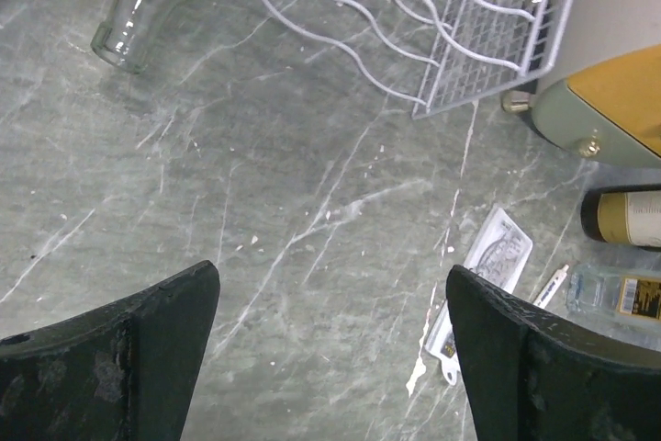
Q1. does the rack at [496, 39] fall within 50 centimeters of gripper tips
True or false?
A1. True.

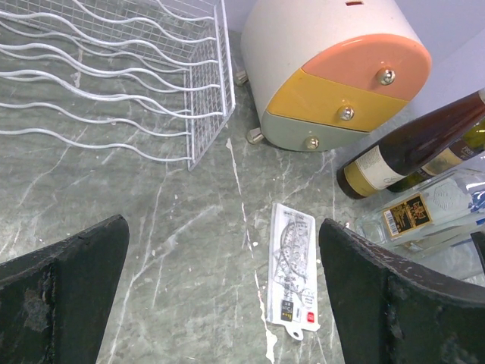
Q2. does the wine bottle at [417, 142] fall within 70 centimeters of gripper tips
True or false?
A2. True.

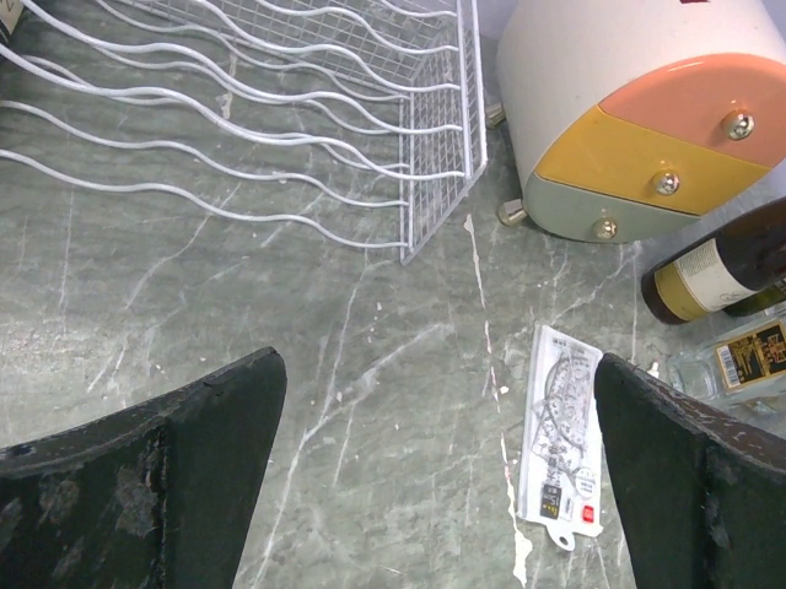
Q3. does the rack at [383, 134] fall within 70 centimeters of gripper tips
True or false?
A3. True.

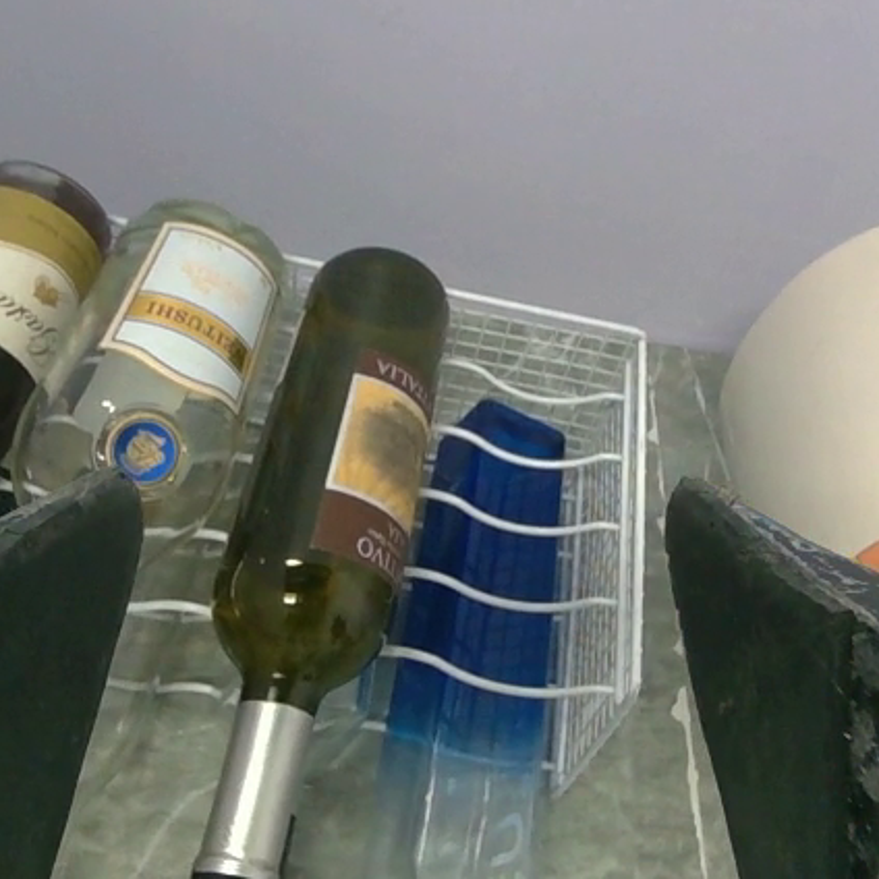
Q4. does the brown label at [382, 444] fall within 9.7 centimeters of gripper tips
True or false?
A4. False.

